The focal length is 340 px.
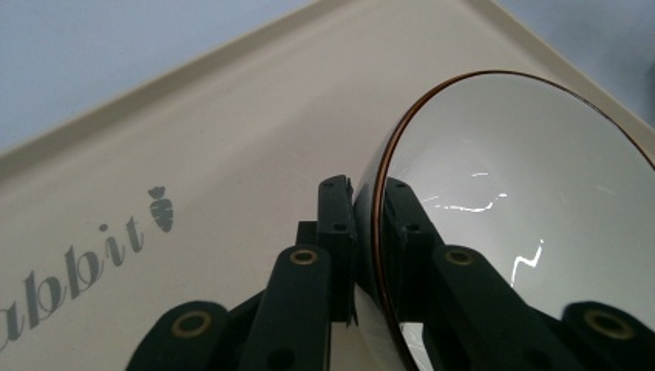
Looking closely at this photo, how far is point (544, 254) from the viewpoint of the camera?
120 mm

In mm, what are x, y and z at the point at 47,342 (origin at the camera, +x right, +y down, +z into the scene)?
(-95, 53, 112)

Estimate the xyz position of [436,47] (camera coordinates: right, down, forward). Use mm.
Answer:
(71, -91, 219)

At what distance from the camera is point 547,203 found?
116 mm

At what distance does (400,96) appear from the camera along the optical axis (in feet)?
0.637

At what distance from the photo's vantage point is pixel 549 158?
0.109 meters

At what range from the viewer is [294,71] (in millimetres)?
182

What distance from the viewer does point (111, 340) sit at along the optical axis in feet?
0.382

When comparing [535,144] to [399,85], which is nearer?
[535,144]

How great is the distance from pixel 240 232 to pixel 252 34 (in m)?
0.103

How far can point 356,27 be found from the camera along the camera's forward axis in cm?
20.8

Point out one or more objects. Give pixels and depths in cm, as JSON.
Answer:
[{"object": "bowl", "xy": [526, 194], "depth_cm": 11.9}]

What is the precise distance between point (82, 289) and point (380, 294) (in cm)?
11.4

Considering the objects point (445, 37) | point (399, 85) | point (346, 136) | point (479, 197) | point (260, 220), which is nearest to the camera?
point (479, 197)

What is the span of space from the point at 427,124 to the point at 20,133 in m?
0.163

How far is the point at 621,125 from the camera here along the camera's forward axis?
0.743 ft

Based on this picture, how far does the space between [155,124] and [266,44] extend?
0.073 metres

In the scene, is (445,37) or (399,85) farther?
(445,37)
